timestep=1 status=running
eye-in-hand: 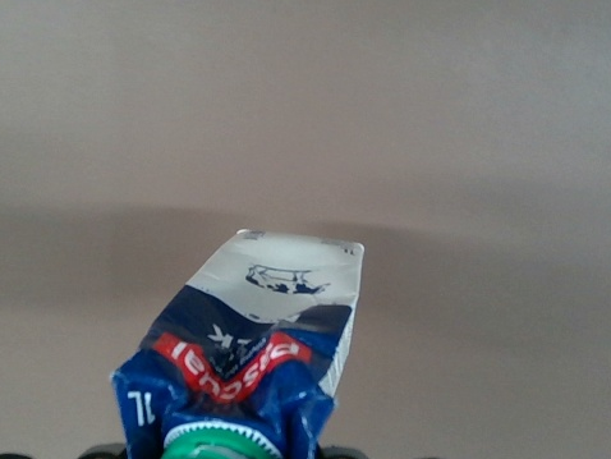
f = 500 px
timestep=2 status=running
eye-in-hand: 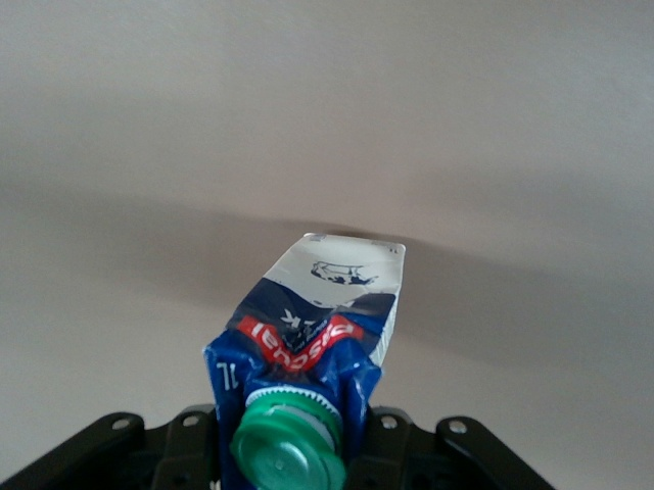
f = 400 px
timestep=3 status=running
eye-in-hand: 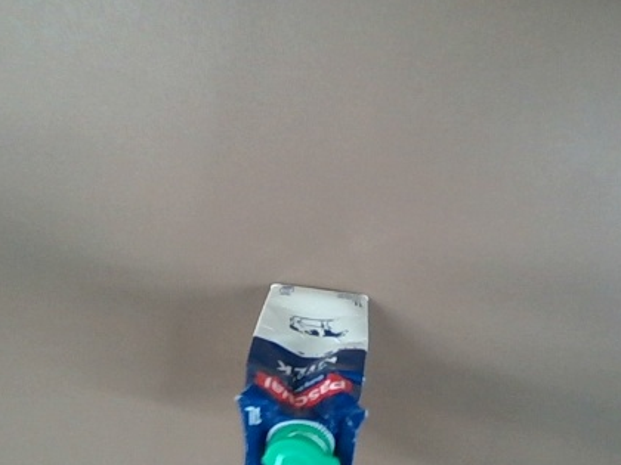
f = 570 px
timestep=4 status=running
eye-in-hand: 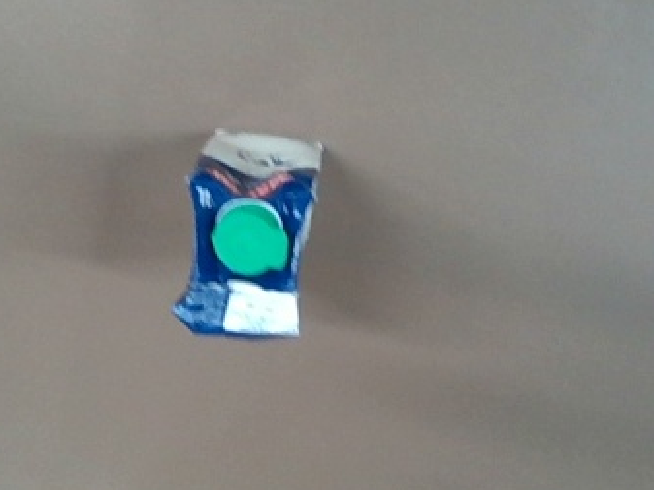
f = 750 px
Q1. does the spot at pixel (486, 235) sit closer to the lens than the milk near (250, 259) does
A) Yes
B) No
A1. B) No

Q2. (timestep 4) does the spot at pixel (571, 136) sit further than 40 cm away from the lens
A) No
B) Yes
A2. B) Yes

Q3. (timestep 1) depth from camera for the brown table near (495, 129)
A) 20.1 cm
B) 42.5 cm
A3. B) 42.5 cm

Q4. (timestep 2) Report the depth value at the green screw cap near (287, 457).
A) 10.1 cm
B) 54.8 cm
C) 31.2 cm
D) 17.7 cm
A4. A) 10.1 cm

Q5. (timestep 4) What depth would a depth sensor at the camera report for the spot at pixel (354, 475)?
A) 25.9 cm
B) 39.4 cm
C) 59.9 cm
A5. C) 59.9 cm

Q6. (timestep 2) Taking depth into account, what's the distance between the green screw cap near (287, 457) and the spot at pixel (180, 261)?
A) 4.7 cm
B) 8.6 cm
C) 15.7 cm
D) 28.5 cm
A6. D) 28.5 cm

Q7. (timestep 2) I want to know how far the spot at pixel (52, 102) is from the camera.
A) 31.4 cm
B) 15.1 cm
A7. A) 31.4 cm

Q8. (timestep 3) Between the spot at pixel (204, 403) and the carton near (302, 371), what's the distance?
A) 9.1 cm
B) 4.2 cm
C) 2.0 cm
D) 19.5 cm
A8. D) 19.5 cm

